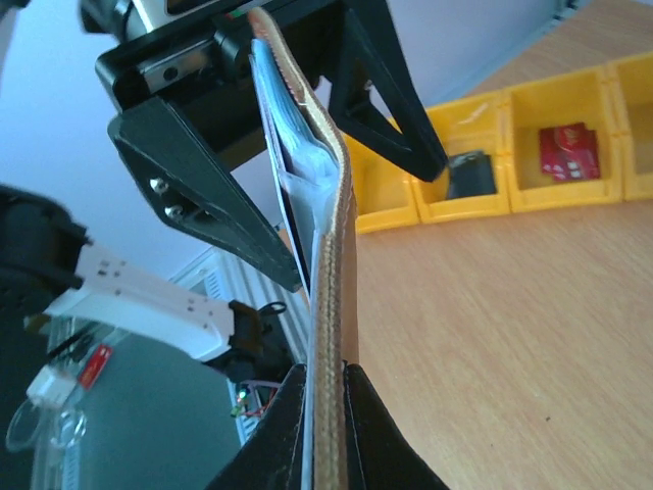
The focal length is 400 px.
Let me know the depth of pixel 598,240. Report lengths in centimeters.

47.9cm

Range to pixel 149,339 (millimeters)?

783mm

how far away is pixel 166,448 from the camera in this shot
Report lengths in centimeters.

63.2cm

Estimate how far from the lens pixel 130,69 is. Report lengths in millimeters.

140mm

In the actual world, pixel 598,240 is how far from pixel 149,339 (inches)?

30.1in

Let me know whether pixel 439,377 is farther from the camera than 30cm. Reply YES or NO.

YES

